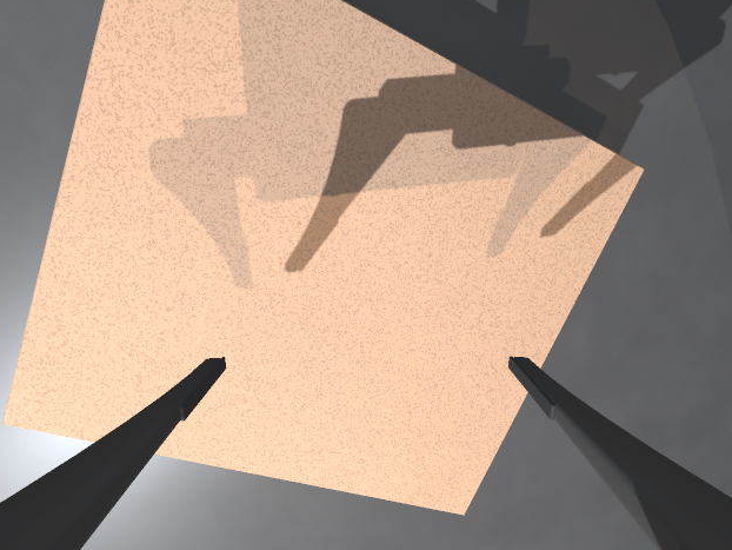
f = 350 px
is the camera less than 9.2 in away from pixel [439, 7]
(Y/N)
Y.
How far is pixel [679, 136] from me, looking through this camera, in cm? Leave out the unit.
21.9
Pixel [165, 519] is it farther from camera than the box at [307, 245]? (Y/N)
Y.
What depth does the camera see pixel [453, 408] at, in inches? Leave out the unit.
6.8
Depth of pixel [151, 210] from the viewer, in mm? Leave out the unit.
129
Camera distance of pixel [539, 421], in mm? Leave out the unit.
254
